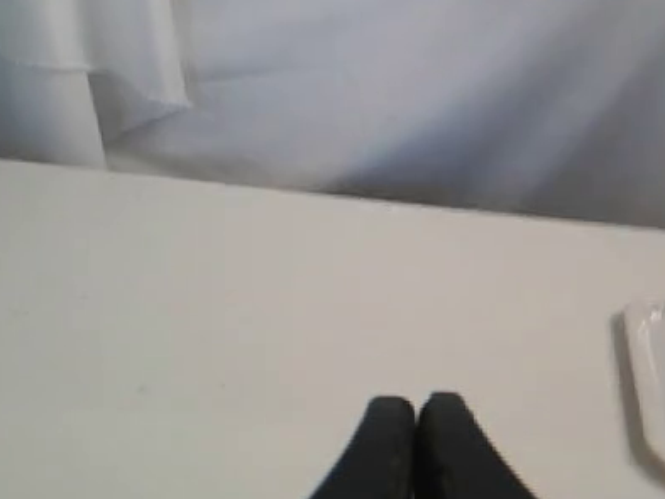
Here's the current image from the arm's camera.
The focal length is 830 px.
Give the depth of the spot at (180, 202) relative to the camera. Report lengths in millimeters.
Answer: 703
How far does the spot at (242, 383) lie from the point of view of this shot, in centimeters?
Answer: 48.0
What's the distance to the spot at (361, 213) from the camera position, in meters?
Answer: 0.696
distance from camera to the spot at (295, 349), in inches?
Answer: 20.2
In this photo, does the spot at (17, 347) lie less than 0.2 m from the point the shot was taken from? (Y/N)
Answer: N
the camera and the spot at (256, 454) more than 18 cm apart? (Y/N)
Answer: Y
